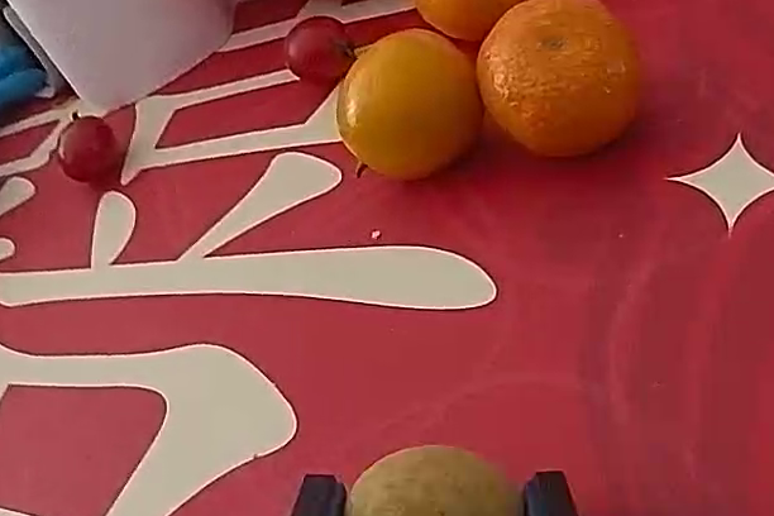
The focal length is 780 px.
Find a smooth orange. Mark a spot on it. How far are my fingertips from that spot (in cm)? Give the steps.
Where the fingertips would meet: at (439, 510), depth ≈ 12.9 cm
Smooth orange: at (407, 113), depth ≈ 17.5 cm
Ahead = object depth - fingertip depth = 17.5 - 12.9 = 4.6 cm
Right of the fingertips ≈ -0.7 cm
Down from the fingertips ≈ -7.8 cm
Total distance = √(ahead² + right² + down²) = √(4.6² + (-0.7)² + (-7.8)²) = 9.1 cm
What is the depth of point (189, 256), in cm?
21.1
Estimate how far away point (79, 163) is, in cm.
24.7
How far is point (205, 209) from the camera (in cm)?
22.2
